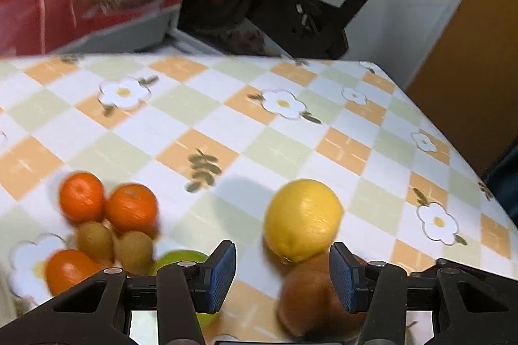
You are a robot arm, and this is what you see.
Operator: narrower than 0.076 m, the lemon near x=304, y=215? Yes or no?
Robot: yes
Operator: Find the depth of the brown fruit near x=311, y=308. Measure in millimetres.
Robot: 181 mm
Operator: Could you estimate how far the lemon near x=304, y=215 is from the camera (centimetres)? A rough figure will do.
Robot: 22 cm
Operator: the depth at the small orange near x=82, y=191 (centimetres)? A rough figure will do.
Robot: 20 cm
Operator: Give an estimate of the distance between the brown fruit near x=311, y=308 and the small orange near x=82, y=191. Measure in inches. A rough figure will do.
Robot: 7 in
